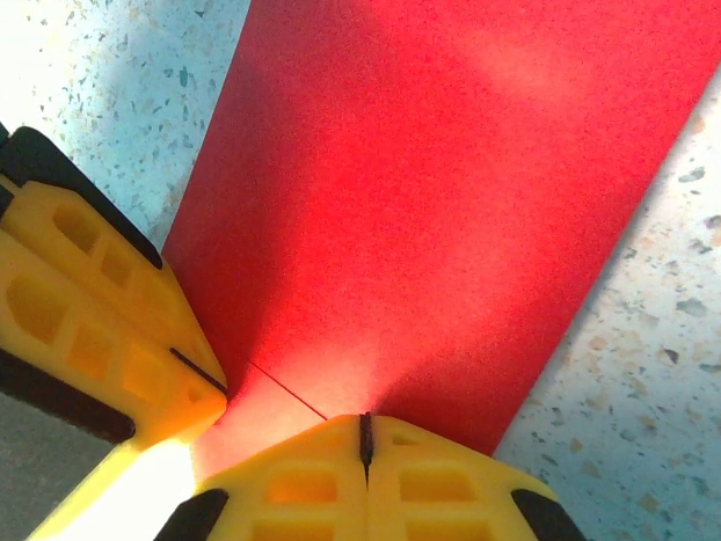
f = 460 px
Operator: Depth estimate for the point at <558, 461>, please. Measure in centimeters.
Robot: 8.0 cm
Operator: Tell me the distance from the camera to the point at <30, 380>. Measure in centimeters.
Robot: 6.1 cm
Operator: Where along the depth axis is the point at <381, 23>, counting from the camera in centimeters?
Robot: 9.2 cm
